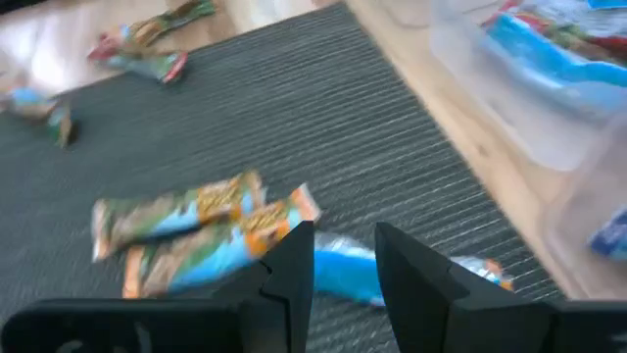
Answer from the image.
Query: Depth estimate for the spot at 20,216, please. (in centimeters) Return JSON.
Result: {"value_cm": 27.0}
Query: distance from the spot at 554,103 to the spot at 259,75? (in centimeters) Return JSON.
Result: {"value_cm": 26.5}
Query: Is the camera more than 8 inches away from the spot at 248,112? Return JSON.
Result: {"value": true}
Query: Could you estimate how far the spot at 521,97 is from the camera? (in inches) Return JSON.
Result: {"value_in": 10.5}
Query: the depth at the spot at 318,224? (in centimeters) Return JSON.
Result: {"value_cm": 22.8}
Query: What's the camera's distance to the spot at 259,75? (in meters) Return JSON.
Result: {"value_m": 0.329}
